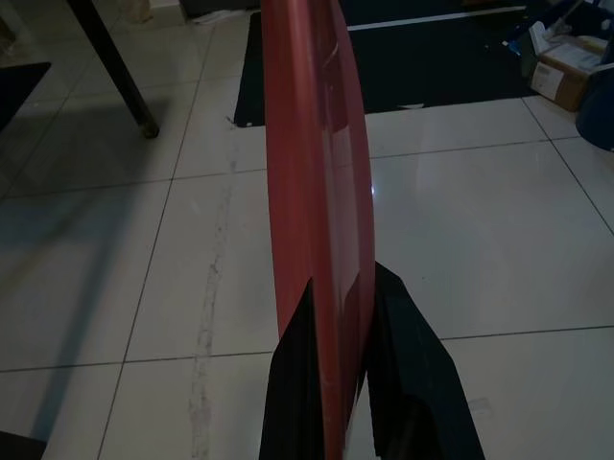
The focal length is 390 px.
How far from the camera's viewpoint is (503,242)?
92.0 cm

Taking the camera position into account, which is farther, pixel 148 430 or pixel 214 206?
pixel 214 206

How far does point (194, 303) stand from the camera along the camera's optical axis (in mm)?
922

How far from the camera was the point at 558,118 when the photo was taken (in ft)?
3.770

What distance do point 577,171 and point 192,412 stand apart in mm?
1088

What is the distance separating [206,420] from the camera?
763 millimetres

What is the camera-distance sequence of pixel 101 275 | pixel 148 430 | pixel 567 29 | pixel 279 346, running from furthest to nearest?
pixel 567 29 > pixel 101 275 > pixel 148 430 > pixel 279 346

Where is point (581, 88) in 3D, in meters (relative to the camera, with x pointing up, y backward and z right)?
(0.388, -1.094, 0.763)

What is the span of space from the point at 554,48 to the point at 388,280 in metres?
1.414

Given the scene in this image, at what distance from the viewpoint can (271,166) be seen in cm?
15.4

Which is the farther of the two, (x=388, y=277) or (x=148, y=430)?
(x=148, y=430)

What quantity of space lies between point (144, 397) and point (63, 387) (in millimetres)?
191

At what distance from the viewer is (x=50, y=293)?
3.226 feet

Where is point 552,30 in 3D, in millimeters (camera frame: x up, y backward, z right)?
(658, -1305, 811)

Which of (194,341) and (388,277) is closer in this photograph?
(388,277)

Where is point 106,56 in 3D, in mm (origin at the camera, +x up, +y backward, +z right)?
(483, -1099, -565)

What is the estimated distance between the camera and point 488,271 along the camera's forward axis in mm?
883

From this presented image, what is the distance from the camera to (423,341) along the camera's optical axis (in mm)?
72

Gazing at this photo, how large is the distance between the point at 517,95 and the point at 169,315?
1.209m

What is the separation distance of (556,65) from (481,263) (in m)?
0.682

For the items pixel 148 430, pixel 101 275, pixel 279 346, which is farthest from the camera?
pixel 101 275

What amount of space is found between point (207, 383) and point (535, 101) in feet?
4.015

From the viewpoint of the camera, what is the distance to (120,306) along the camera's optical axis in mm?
942
